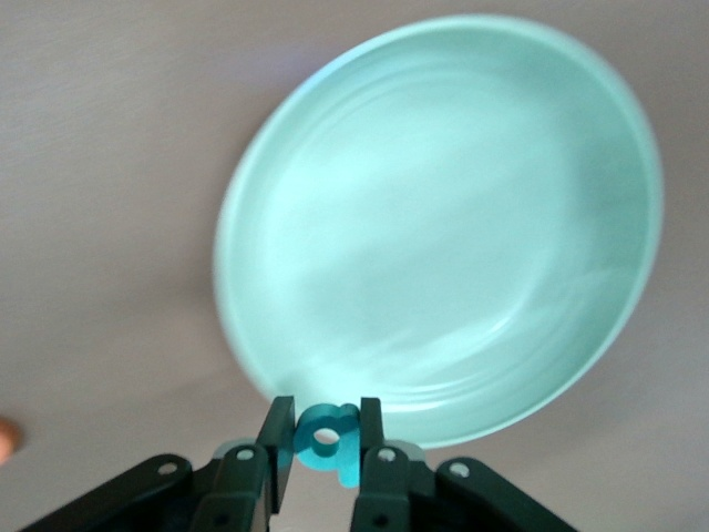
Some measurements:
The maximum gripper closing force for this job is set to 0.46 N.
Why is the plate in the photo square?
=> The plate is not square; it is round.
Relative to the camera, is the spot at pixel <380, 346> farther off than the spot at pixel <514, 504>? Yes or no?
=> yes
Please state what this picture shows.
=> The picture shows a black gripper holding a small teal object with a round hole near a pale green plate on a plain, light-coloured surface.
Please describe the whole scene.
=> A smooth, pale mint-green plate lies on a plain greyish-beige surface and appears slightly blurred. At the bottom, two black gripper jaws fitted with screws hold a small teal piece that has a round hole and a scalloped outline. Part of a blurry orange-toned object is visible at the left edge.
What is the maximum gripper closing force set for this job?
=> The maximum gripper closing force is set to 0.46 N.
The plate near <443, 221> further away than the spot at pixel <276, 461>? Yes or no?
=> yes
